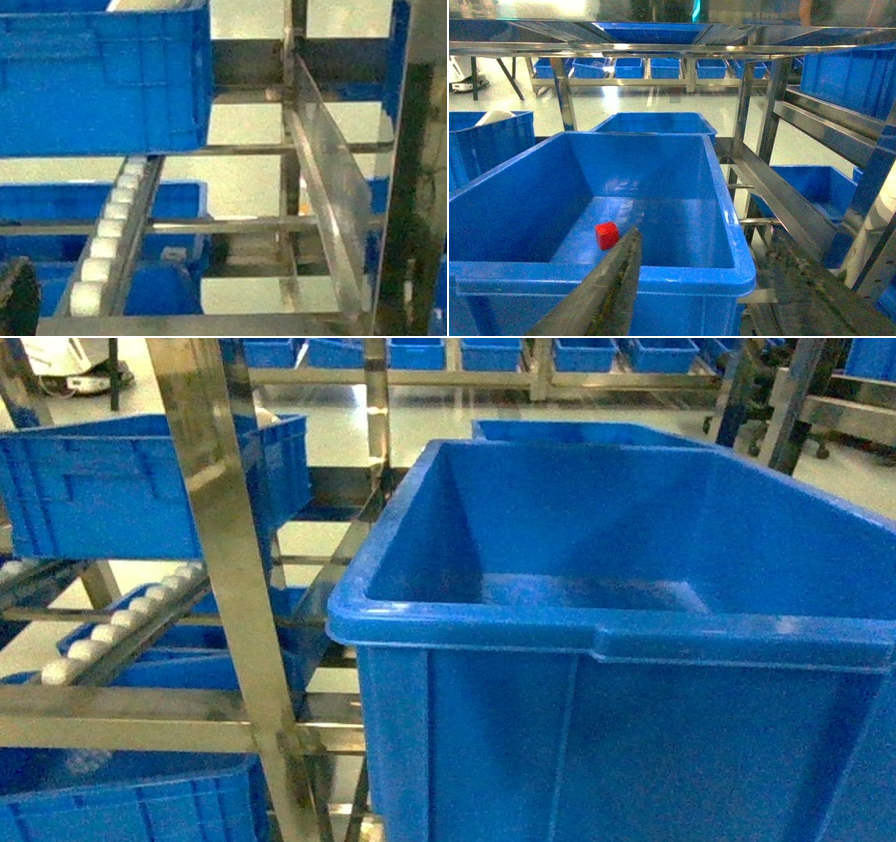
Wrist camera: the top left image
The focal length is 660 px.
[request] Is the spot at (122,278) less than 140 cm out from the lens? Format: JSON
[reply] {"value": true}
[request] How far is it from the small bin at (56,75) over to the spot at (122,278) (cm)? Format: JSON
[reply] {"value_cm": 25.7}
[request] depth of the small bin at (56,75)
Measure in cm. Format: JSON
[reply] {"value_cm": 71.6}
